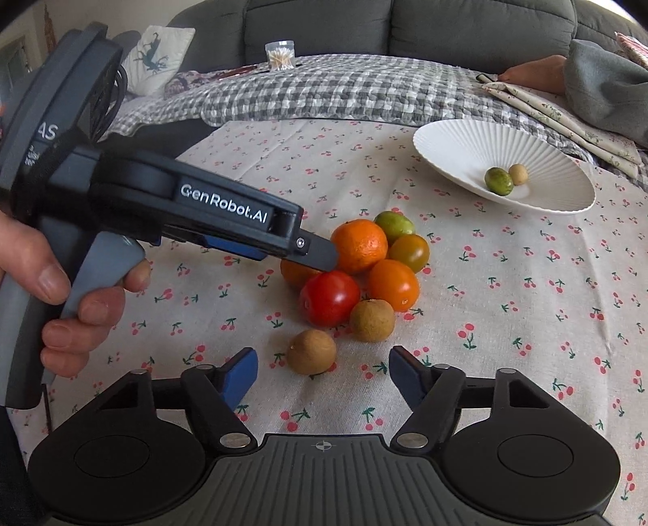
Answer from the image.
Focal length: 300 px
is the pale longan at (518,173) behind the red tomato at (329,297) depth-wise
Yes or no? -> yes
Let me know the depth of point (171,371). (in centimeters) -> 18.5
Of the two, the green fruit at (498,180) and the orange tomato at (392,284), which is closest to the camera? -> orange tomato
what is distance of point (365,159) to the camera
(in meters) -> 0.353
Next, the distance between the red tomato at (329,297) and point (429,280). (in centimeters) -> 8.3
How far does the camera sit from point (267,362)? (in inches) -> 7.3
